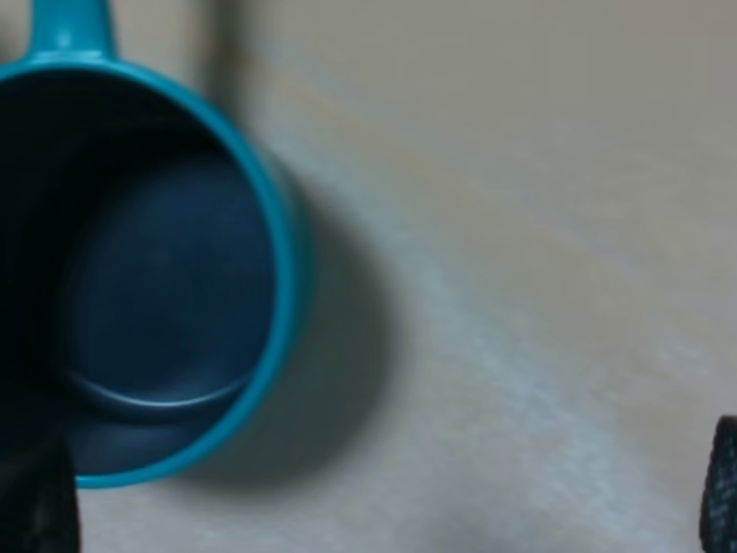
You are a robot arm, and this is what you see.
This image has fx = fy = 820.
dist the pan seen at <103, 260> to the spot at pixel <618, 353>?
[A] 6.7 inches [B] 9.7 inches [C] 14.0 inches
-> [A]
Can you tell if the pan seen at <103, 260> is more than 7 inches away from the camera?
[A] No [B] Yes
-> [B]
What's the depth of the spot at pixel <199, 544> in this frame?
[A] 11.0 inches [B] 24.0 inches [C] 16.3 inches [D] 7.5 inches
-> [A]
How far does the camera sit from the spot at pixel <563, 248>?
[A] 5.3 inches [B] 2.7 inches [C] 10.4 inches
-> [C]
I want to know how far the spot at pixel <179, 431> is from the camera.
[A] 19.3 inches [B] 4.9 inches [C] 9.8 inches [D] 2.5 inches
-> [C]
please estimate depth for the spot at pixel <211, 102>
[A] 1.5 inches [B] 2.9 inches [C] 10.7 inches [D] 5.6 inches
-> [C]
